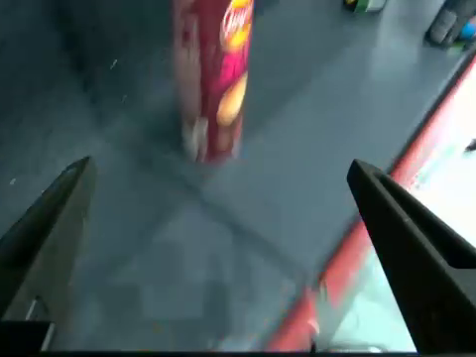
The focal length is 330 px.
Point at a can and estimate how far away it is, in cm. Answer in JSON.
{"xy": [212, 23], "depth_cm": 23.5}
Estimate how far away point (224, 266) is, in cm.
29.8
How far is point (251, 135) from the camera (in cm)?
38.6
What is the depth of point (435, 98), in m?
0.408
